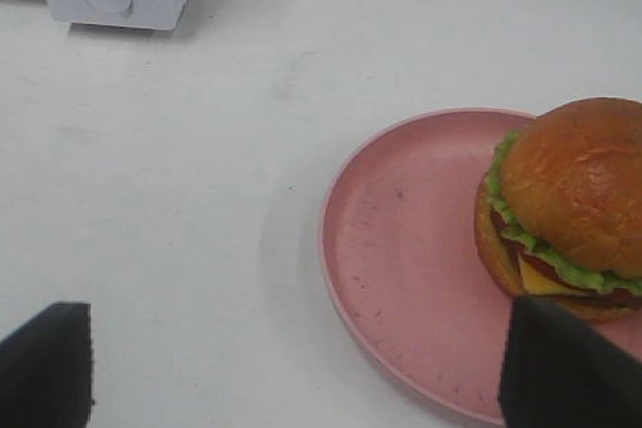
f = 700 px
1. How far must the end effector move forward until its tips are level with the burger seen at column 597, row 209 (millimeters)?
About 208 millimeters along the axis.
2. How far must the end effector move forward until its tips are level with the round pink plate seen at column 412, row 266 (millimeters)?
About 259 millimeters along the axis.
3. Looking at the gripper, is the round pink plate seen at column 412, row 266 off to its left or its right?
Right!
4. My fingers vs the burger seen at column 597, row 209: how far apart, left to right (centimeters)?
About 14.8 centimeters to the right.
